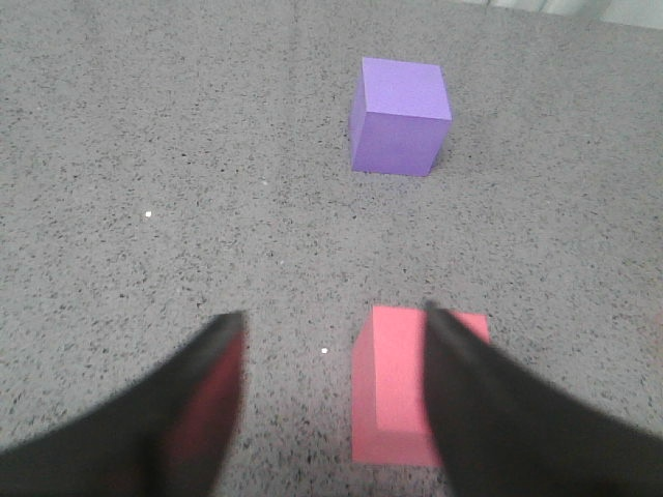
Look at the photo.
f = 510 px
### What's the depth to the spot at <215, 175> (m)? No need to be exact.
0.37 m

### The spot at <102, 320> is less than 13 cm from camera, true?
No

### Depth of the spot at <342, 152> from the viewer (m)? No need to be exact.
0.40 m

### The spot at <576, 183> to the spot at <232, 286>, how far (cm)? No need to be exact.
29 cm

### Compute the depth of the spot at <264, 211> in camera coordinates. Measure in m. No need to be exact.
0.36 m

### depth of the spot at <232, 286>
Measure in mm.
320 mm

